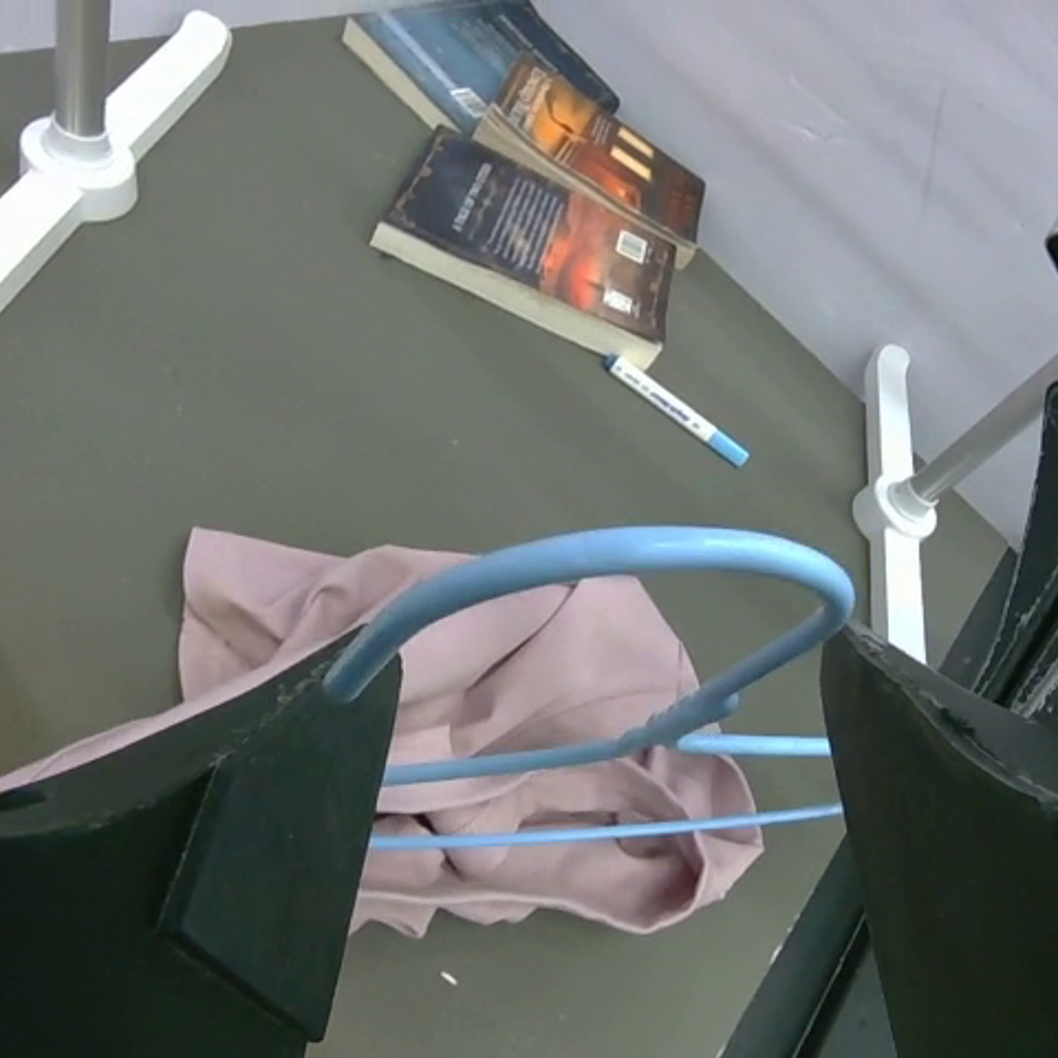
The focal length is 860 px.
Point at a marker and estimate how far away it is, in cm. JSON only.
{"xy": [620, 369], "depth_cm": 61.4}
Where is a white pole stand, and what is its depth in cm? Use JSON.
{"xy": [82, 153], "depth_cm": 47.6}
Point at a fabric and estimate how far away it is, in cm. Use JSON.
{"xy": [567, 662], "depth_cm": 42.4}
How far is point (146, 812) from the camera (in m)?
0.071
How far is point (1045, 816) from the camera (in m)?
0.070
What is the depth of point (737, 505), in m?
0.603
